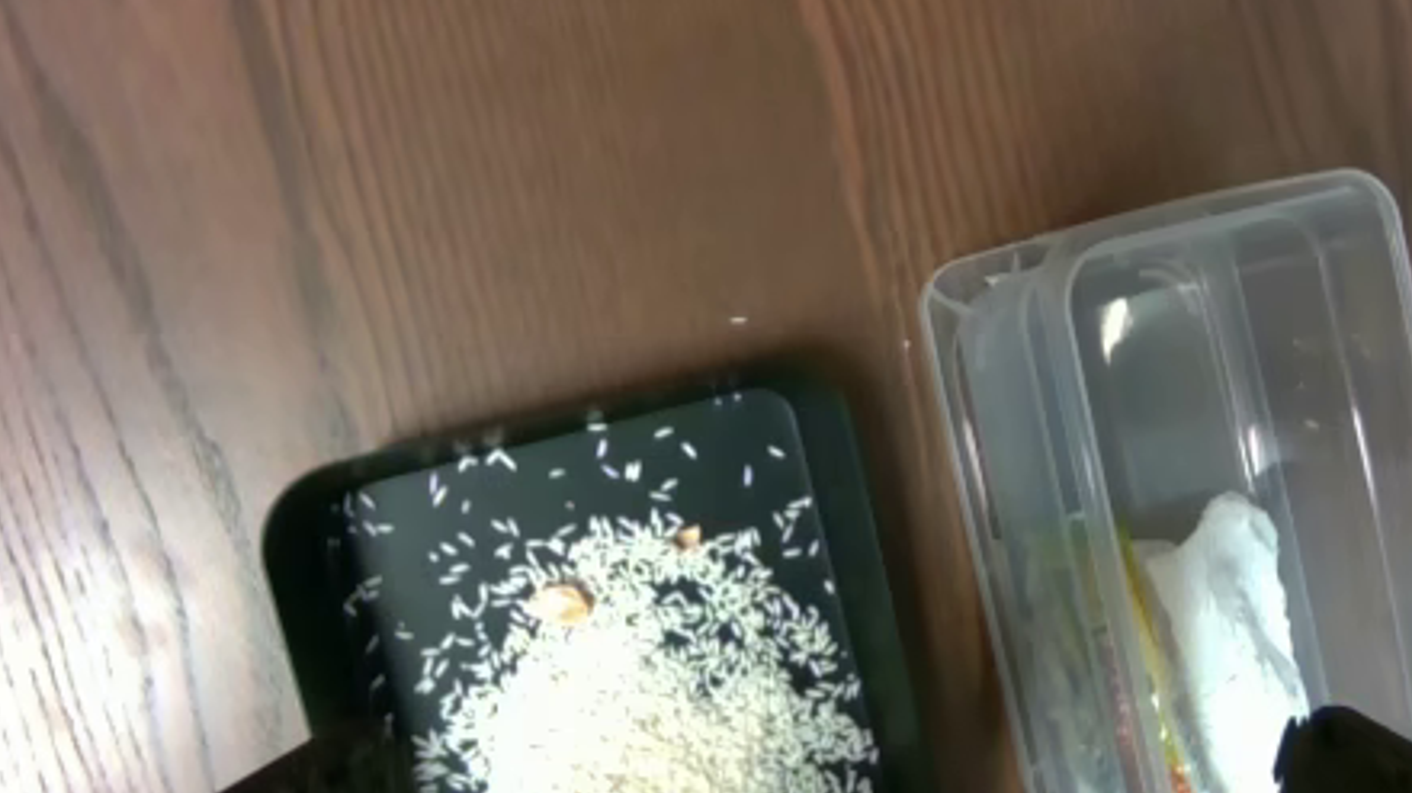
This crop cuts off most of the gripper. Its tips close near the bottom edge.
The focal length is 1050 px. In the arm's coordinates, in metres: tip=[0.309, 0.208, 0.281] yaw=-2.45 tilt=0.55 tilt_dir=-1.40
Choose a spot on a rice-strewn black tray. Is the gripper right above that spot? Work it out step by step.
Rice-strewn black tray: at (720, 457)
Going straight down, the gripper lands at: (596, 505)
Error right in the picture ≈ 0.044 m
Error up in the picture ≈ 0.017 m
Picture right, in the arm's axes = (cos(yaw), sin(yaw)) = (cos(-2.45), sin(-2.45)) = (-0.770, -0.638)
Picture up, in the arm's axes = (-sin(yaw), cos(yaw)) = (0.638, -0.770)
Move = error right × picture right + error up × picture up = 0.044 × (-0.770, -0.638) + 0.017 × (0.638, -0.770) = (-0.023, -0.041) m
Target = tip + move = (0.309, 0.208) + (-0.023, -0.041) = (0.286, 0.167) m
Distance to move = √((-0.023)² + (-0.041)²) = 0.047 m
Lined up (within 0.02 m)? 0.047 ≥ 0.02, so no
